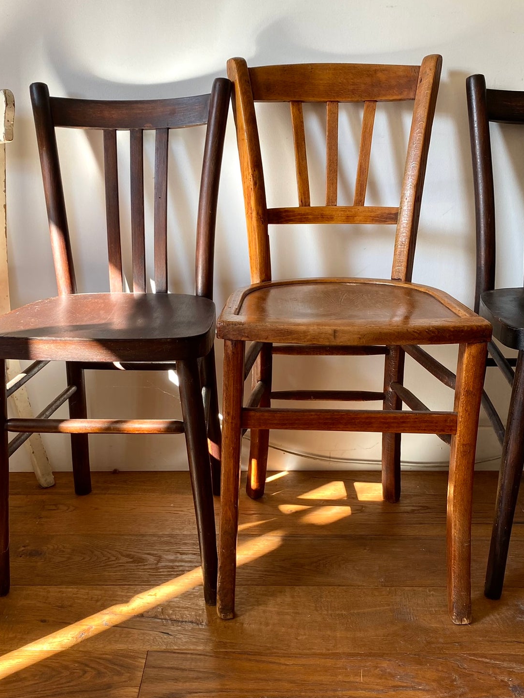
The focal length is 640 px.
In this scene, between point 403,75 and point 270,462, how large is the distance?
903mm

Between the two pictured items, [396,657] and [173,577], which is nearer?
[396,657]

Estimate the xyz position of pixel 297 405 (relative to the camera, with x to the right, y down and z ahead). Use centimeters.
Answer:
(9, 14, 158)

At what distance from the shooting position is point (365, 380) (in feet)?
5.14

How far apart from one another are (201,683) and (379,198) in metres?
1.04

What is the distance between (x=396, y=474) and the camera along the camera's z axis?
142 cm

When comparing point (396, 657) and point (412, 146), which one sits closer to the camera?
point (396, 657)

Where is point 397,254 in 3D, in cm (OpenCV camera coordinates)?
(26, -18, 129)

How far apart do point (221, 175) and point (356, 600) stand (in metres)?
0.92

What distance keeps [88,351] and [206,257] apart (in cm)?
38

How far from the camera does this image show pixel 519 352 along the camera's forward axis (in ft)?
3.41

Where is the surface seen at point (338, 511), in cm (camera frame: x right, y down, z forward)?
(17, 36, 139)

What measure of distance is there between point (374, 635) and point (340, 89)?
99 cm

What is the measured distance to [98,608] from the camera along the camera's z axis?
1.06 m

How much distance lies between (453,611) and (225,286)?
2.73ft

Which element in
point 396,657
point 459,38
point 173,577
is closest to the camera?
point 396,657

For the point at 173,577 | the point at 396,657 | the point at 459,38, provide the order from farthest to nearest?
the point at 459,38, the point at 173,577, the point at 396,657

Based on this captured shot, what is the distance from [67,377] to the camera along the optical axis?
54.7 inches

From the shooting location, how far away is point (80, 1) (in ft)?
4.42

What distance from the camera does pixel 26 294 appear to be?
1.51m

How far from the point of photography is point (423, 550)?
125 cm

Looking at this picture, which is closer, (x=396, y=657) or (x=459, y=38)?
(x=396, y=657)

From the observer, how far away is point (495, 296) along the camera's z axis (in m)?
1.22
